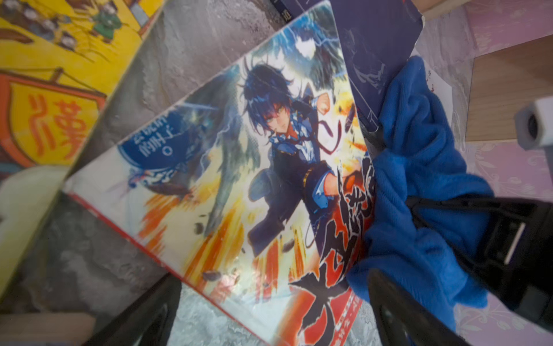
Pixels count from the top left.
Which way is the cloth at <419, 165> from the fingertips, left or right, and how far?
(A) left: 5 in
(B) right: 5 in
(B) right: 5 in

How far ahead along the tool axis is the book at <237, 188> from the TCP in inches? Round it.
1 in

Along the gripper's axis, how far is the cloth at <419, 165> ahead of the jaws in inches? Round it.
4 in

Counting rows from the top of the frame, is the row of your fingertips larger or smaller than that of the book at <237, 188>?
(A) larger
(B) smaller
(A) larger

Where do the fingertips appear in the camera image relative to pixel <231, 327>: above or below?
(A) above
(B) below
(A) above

